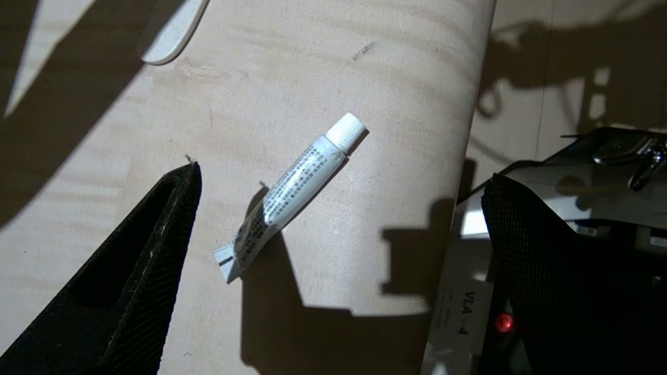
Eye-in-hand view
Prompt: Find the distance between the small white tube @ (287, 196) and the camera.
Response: about 159 mm

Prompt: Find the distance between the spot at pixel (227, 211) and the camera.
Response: about 170 mm

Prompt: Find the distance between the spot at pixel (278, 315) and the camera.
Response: about 160 mm

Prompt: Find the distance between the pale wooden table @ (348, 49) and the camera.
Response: about 171 mm

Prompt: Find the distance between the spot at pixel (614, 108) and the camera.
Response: about 887 mm

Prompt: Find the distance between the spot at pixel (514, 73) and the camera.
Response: about 942 mm

